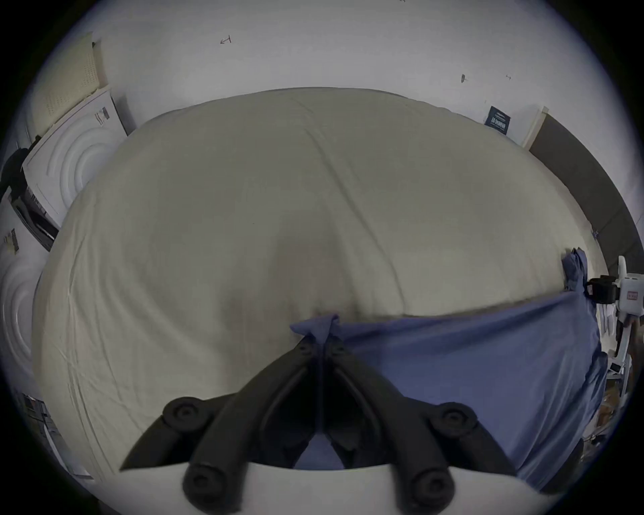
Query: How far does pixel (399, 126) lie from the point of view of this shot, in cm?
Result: Close to 29.8 cm.
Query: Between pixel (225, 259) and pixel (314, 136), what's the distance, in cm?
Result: It comes to 21.7 cm.
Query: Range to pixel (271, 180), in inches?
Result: Close to 7.4 in.
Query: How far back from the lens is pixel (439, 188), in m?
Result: Pixel (439, 188) sits about 0.196 m away.
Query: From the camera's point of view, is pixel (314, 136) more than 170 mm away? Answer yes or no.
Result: Yes
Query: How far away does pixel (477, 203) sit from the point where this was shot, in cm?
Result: Its depth is about 19.1 cm.
